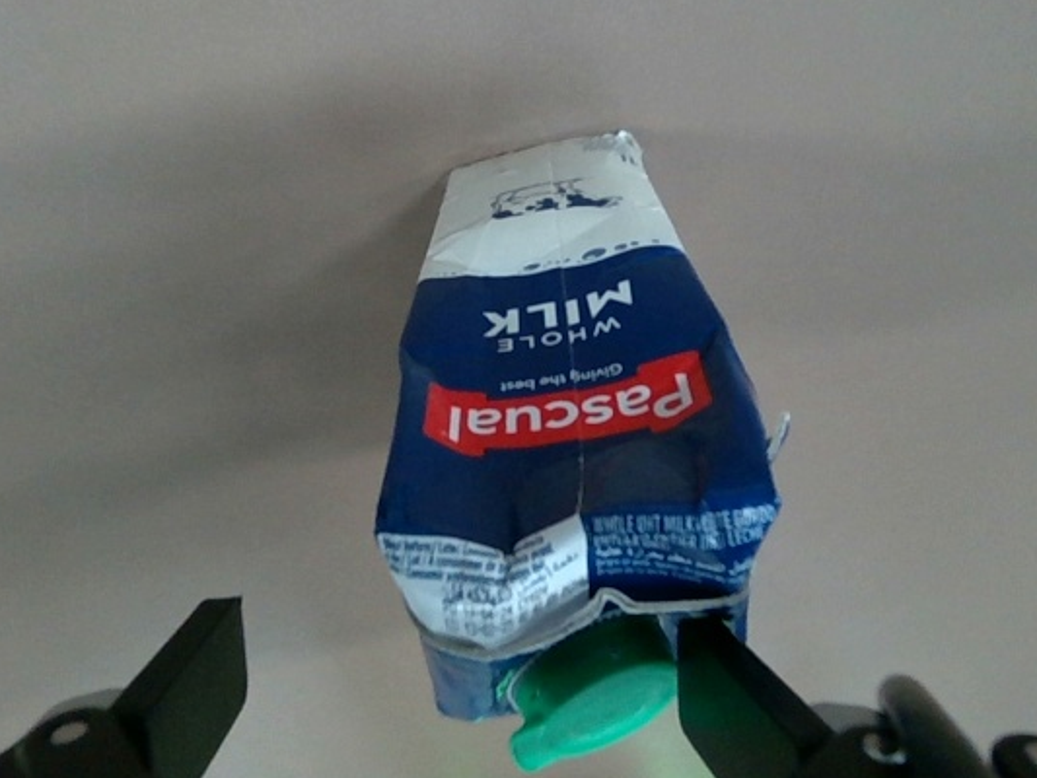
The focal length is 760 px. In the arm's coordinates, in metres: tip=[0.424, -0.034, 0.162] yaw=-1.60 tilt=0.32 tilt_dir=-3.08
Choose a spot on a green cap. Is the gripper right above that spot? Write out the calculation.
Green cap: pixel (586, 697)
Going straight down, the gripper lands at: (466, 607)
Gap right in the picture ≈ 0.020 m
Gap up in the picture ≈ 0.018 m (measured in the arm's xy plane; from this camera angle, the point appears below the landing spot)
Picture right, in the arm's axes = (cos(yaw), sin(yaw)) = (cos(-1.60), sin(-1.60)) = (-0.029, -1.000)
Picture up, in the arm's axes = (-sin(yaw), cos(yaw)) = (1.000, -0.029)
Move = gap right · picture right + gap up · picture up = 0.020 · (-0.029, -1.000) + 0.018 · (1.000, -0.029) = (0.017, -0.021) m
New position = tip + move = (0.424, -0.034) + (0.017, -0.021) = (0.441, -0.055) m
Length of the move = √(0.017² + (-0.021)²) = 0.027 m
Lined up (within 0.02 m)? 0.027 ≥ 0.02, so no
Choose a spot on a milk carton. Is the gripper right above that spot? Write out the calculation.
Milk carton: pixel (571, 489)
Going straight down, the gripper lands at: (466, 607)
Gap right in the picture ≈ 0.018 m
Gap up in the picture ≈ 0.053 m
Picture right, in the arm's axes = (cos(yaw), sin(yaw)) = (cos(-1.60), sin(-1.60)) = (-0.029, -1.000)
Picture up, in the arm's axes = (-sin(yaw), cos(yaw)) = (1.000, -0.029)
Move = gap right · picture right + gap up · picture up = 0.018 · (-0.029, -1.000) + 0.053 · (1.000, -0.029) = (0.052, -0.020) m
New position = tip + move = (0.424, -0.034) + (0.052, -0.020) = (0.476, -0.054) m
Length of the move = √(0.052² + (-0.020)²) = 0.056 m
Lined up (within 0.02 m)? 0.056 ≥ 0.02, so no
